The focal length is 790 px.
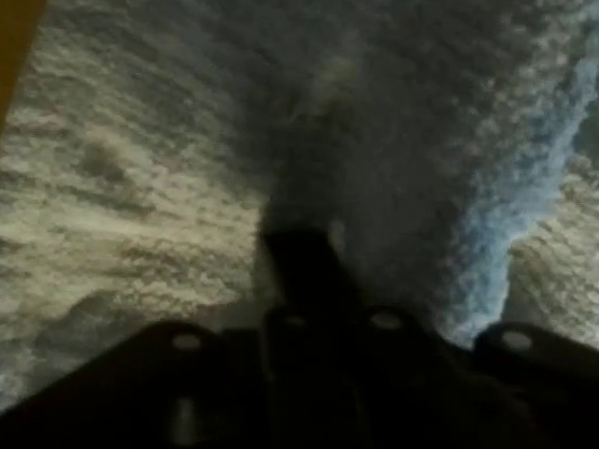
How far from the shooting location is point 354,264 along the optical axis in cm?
16.9

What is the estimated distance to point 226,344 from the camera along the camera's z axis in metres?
0.130

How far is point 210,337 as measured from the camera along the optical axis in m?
0.124

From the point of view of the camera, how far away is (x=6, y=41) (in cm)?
29.5

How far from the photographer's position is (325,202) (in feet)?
0.566

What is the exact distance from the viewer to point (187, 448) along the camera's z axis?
123 mm

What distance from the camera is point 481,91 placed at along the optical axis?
159mm

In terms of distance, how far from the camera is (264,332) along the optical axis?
0.418ft
